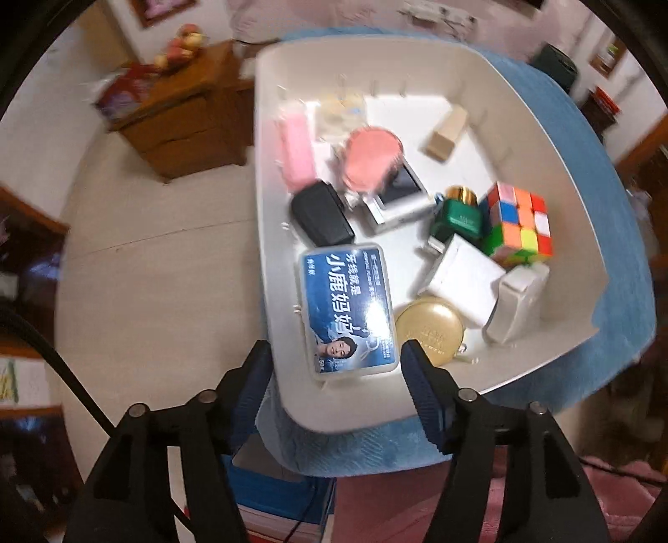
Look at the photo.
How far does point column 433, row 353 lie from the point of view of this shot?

6.6 inches

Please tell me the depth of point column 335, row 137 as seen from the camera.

9.2 inches

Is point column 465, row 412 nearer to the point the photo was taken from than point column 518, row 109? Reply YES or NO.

YES

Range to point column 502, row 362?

5.6 inches

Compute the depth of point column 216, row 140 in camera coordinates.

33.0 inches

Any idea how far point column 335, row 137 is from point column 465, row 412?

10.0 inches

